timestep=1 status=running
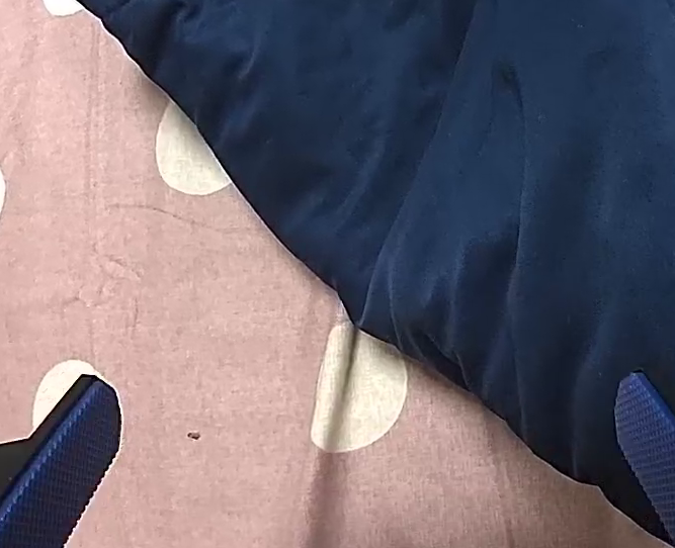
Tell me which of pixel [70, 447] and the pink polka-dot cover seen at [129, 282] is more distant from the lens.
The pink polka-dot cover seen at [129, 282].
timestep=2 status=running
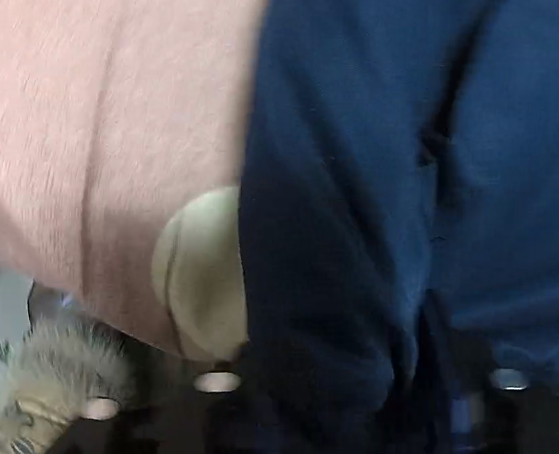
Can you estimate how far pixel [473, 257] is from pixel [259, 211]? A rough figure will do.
67 mm.
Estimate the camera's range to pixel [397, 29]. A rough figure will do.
103 mm.
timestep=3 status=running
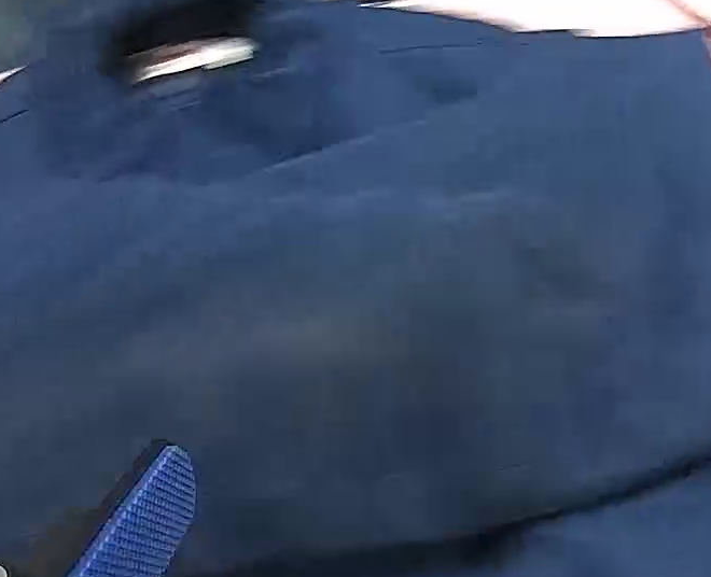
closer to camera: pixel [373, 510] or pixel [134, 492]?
Pixel [134, 492].
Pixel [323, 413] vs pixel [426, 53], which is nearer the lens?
Pixel [323, 413].
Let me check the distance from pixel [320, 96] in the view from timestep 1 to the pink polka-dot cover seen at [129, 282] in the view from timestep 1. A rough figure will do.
184 mm.
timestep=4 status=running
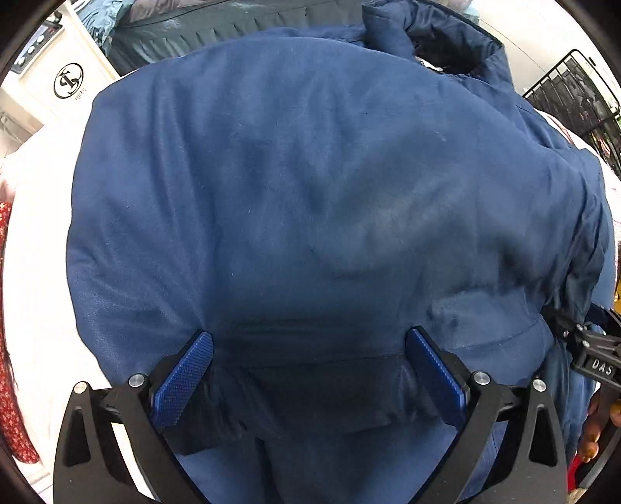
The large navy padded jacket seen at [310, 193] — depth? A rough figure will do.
110 mm.
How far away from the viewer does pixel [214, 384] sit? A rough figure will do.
108 mm.
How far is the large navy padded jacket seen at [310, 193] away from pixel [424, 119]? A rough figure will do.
90 mm.
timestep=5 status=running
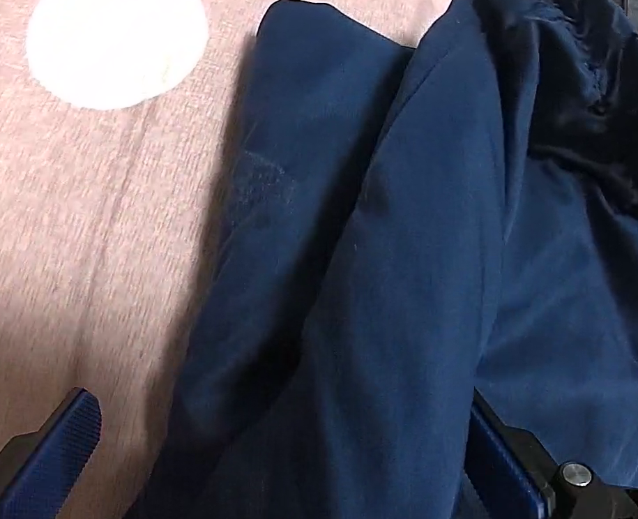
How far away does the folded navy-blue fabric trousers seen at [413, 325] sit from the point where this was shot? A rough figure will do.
84 mm.
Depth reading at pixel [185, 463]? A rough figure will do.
102 mm.
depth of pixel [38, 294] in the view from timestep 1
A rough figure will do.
386 mm.
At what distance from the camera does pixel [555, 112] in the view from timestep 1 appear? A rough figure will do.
151 mm.
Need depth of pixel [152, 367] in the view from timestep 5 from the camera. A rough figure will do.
123 mm.
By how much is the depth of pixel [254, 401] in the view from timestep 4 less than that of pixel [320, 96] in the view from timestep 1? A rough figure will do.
153 mm.
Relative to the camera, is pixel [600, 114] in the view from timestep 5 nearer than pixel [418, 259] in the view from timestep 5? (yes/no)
No.
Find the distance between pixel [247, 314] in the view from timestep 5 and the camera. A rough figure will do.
108 mm.
